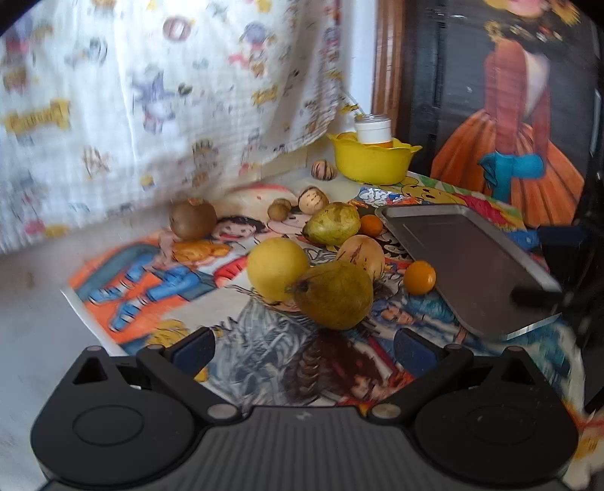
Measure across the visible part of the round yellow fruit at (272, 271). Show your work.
Actual size ≈ 5.4 cm
Edges: (260, 294), (290, 240)
Size in pixels = √((290 − 260)² + (294 − 240)²) = 62 px
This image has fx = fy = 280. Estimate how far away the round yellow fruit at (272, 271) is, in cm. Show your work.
Distance = focal length × actual size ÷ size in pixels = 280 × 5.4 ÷ 62 = 24.4 cm
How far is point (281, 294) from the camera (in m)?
0.23
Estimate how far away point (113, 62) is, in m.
0.17
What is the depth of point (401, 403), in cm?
6.2
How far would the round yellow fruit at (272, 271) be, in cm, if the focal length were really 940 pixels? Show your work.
Distance = focal length × actual size ÷ size in pixels = 940 × 5.4 ÷ 62 = 81.9 cm
